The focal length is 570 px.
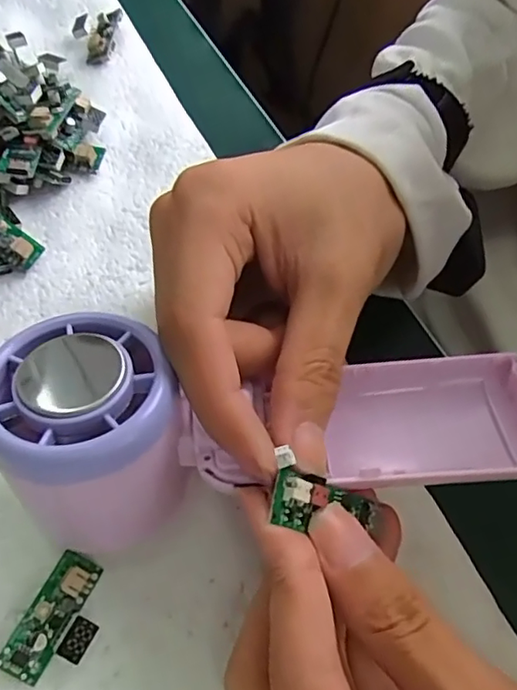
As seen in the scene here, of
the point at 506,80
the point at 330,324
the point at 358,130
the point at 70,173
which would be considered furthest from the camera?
the point at 506,80

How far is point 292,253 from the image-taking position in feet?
0.58

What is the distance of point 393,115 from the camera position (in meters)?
0.23

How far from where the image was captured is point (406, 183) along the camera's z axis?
0.21 meters

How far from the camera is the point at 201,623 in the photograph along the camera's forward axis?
0.599ft

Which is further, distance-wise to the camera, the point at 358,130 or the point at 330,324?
the point at 358,130

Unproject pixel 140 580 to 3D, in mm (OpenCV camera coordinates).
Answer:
(-40, 78, 185)

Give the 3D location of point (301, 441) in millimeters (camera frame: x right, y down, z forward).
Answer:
(11, 26, 157)

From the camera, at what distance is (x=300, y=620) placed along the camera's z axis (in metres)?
0.13

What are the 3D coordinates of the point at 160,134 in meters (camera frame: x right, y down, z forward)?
(-0.049, -0.103, 0.279)

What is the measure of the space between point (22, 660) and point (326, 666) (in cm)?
9.9

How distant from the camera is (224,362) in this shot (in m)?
0.15

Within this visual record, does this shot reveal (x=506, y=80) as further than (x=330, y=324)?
Yes

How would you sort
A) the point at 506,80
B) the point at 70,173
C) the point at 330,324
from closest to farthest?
1. the point at 330,324
2. the point at 70,173
3. the point at 506,80

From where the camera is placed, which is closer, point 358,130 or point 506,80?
point 358,130

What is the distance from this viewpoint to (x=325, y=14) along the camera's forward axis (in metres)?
0.42

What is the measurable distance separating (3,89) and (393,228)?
175 millimetres

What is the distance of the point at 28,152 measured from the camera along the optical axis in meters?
0.25

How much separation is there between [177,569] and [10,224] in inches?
6.09

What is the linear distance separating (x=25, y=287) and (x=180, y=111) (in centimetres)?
12.3

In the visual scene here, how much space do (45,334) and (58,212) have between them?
104mm

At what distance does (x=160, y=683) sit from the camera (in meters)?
0.17

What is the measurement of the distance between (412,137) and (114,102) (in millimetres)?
156
